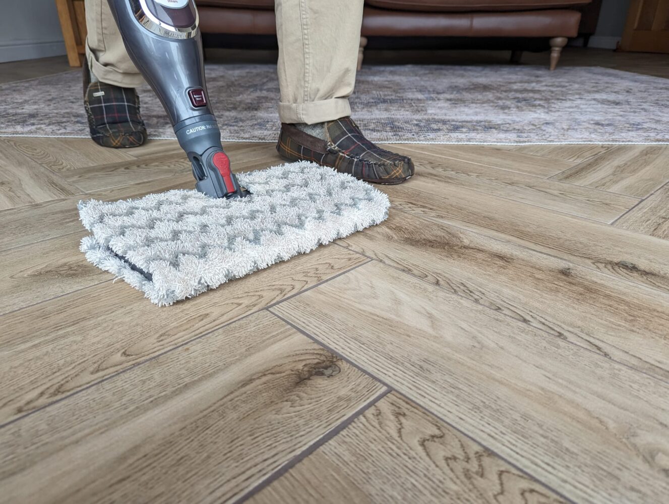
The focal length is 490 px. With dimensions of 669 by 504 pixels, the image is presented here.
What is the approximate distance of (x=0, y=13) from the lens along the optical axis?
104 inches

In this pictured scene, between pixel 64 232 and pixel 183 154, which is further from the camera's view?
pixel 183 154

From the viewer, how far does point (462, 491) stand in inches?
10.9

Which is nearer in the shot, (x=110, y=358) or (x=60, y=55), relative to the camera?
(x=110, y=358)

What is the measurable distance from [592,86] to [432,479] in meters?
1.90

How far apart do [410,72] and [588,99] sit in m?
0.89

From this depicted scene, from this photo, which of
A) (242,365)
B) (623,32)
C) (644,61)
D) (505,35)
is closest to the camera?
(242,365)

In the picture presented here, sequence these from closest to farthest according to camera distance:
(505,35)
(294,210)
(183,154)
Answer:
(294,210), (183,154), (505,35)

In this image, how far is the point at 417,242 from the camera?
1.93ft

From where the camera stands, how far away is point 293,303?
0.46 meters

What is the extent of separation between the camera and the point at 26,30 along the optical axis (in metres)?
2.79

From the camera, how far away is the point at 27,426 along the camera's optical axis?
317 millimetres

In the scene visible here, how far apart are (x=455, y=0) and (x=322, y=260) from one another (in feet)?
6.51

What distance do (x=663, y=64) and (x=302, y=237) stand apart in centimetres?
304

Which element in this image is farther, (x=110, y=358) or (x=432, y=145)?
(x=432, y=145)

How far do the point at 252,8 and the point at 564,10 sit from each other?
1.40 metres

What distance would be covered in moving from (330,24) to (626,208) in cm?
53

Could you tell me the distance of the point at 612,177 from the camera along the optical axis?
0.84 meters

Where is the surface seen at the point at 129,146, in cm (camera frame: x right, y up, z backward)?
(-42, 22, -100)

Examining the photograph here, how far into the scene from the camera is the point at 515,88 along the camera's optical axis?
1.78 metres

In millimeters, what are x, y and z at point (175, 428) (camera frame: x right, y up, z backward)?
(-103, -115, -317)

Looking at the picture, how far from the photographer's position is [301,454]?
0.30 meters

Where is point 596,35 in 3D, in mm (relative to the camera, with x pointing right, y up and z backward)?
(2153, 1776, -4004)
